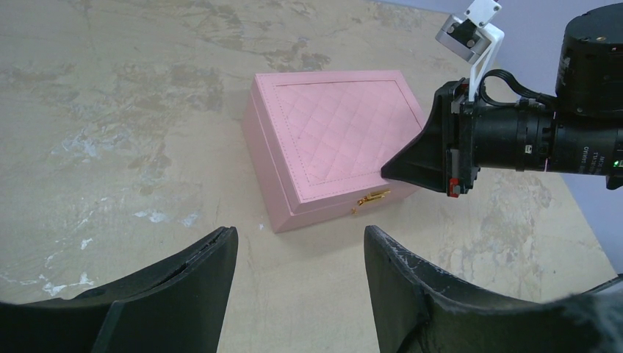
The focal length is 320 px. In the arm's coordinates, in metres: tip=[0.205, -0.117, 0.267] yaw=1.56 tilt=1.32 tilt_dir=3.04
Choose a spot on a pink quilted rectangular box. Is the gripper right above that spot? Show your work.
Pink quilted rectangular box: pixel (331, 121)
Spot straight below the gripper: (232, 297)
Error right in the image ≈ 0.082 m
Error up in the image ≈ 0.192 m
Image right, in the arm's axes = (cos(yaw), sin(yaw)) = (cos(1.56), sin(1.56)) = (0.011, 1.000)
Image up, in the arm's axes = (-sin(yaw), cos(yaw)) = (-1.000, 0.011)
Move = error right × image right + error up × image up = 0.082 × (0.011, 1.000) + 0.192 × (-1.000, 0.011) = (-0.191, 0.084) m
Goal = tip + move = (0.205, -0.117) + (-0.191, 0.084) = (0.014, -0.033) m
Length of the move = √((-0.191)² + 0.084²) = 0.209 m
Lined up (within 0.02 m)? 0.209 ≥ 0.02, so no
